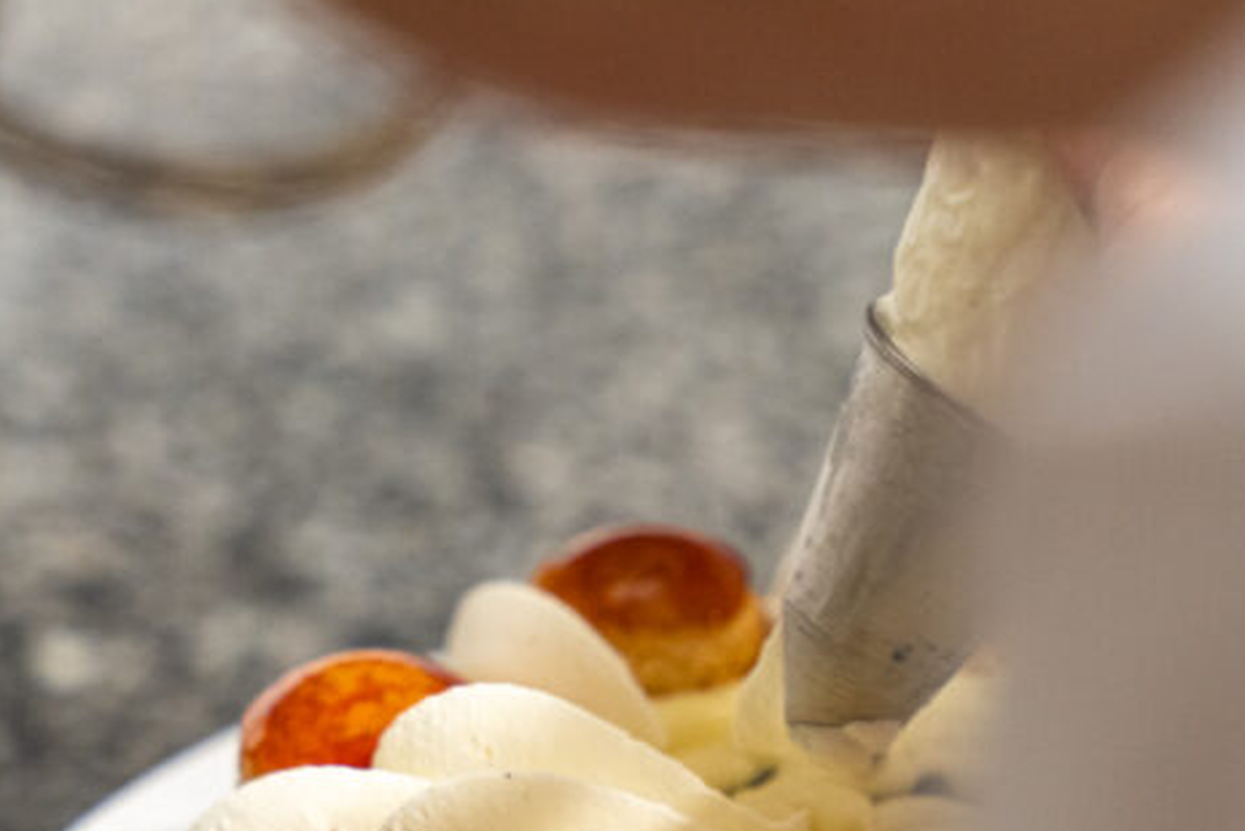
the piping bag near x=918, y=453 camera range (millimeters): 486
